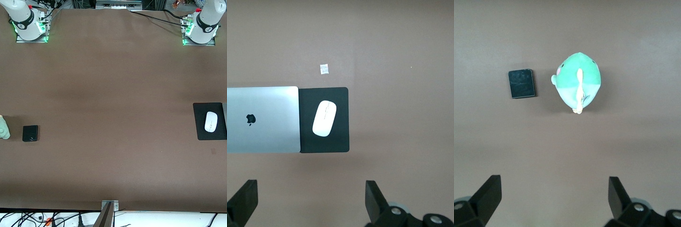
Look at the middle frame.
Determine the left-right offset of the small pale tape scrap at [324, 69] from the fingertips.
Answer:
right by 1 centimetre
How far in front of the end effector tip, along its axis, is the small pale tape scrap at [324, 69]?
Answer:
roughly 41 centimetres
